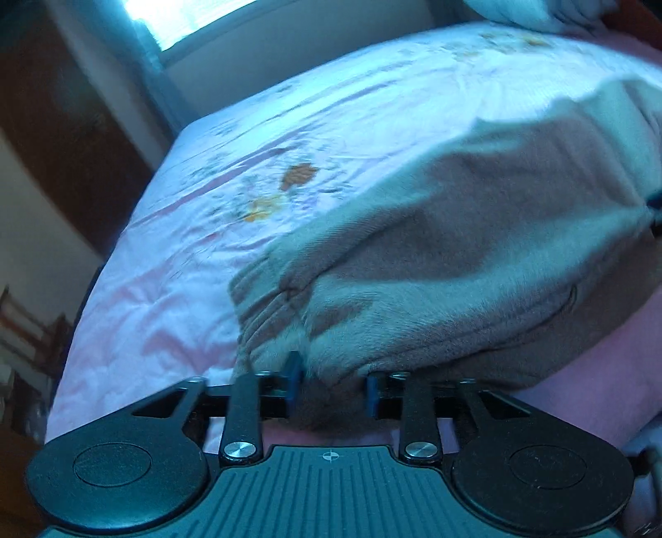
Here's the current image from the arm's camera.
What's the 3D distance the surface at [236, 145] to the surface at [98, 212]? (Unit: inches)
Approximately 66.0 inches

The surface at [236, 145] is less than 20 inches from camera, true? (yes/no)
No

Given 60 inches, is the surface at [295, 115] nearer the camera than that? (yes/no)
Yes

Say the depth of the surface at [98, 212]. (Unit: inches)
Approximately 63.0 inches

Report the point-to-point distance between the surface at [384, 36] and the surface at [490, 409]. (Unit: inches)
Approximately 74.6 inches

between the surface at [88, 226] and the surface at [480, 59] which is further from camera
The surface at [88, 226]

